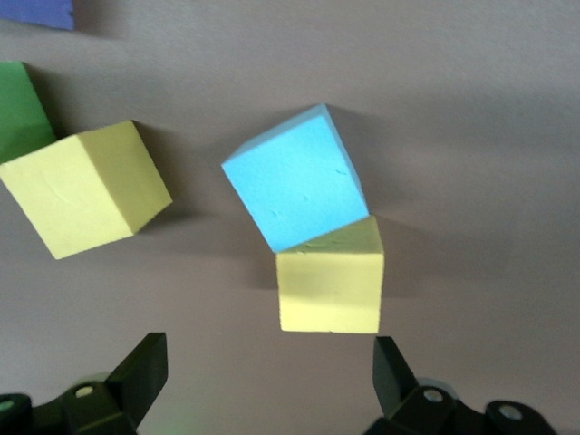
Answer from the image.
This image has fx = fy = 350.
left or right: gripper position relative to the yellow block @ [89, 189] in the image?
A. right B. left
A.
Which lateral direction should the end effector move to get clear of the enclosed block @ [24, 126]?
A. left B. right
B.
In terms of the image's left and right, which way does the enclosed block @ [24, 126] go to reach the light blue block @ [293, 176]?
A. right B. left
A.
